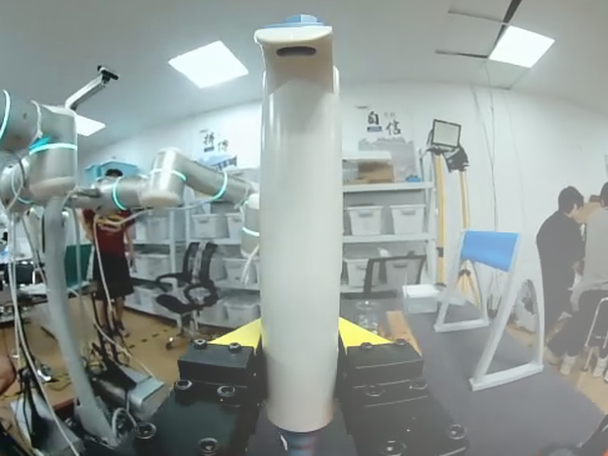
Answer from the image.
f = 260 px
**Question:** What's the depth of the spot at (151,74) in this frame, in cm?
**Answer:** 204 cm

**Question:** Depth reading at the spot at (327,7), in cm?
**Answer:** 144 cm

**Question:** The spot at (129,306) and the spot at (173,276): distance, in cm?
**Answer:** 141 cm

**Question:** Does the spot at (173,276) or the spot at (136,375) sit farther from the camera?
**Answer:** the spot at (173,276)

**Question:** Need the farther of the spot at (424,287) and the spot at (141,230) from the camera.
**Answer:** the spot at (141,230)

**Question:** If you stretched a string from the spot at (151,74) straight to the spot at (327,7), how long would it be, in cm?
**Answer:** 185 cm

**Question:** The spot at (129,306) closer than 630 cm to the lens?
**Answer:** yep

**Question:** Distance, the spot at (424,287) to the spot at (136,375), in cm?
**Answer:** 137 cm

